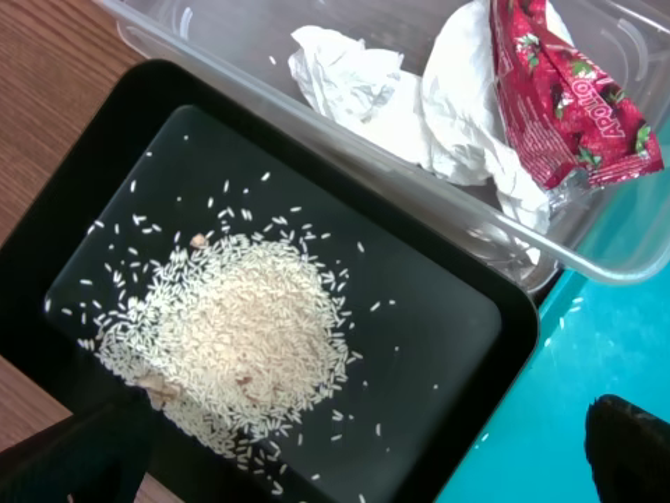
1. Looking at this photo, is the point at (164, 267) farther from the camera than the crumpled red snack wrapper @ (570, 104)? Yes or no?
Yes
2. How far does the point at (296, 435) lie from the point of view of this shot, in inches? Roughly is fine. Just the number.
11
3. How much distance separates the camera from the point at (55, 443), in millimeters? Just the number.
71
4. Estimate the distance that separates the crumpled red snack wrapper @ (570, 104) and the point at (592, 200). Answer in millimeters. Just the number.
71
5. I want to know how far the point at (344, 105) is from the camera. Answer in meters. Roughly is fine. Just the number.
0.22
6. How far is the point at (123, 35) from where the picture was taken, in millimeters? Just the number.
314
